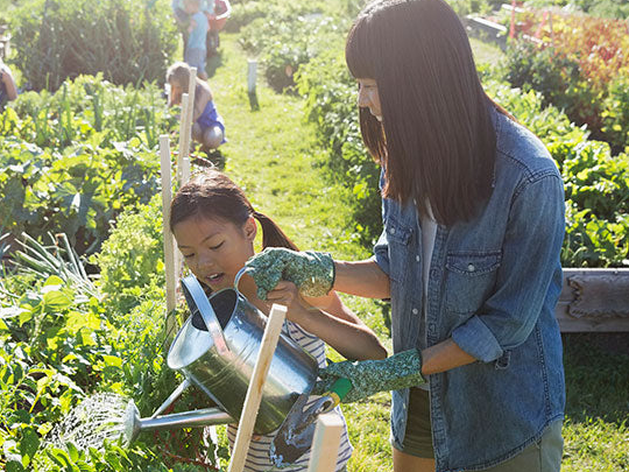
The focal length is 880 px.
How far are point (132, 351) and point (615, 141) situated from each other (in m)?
6.13

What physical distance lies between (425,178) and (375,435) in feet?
7.10

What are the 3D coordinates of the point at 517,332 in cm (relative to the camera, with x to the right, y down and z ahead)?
(43, 20, 192)

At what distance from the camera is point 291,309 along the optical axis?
83.9 inches

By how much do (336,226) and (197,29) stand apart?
172 inches

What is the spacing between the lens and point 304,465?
2.19m

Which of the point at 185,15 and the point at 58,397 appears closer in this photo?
the point at 58,397

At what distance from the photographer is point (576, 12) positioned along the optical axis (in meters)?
16.9

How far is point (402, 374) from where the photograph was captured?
1902 mm

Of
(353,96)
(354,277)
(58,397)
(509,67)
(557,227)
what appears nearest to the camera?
(557,227)

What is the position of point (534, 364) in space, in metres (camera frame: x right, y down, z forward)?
(0.49, 0.29, 2.05)

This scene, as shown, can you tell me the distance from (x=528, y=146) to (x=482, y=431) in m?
0.66

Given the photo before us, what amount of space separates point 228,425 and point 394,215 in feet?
2.44

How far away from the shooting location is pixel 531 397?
2053 millimetres

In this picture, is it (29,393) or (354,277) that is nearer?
(354,277)

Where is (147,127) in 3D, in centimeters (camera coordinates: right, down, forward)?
(-114, -74, 595)

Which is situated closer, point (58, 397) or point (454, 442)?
point (454, 442)

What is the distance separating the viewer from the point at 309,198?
6.84 metres

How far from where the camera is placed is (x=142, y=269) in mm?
3506

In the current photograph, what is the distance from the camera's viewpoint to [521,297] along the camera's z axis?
6.17ft

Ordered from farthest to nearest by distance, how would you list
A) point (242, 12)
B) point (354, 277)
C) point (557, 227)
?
point (242, 12) > point (354, 277) > point (557, 227)

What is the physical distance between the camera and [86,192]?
4.77 meters

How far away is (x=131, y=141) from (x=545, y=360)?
12.0 feet
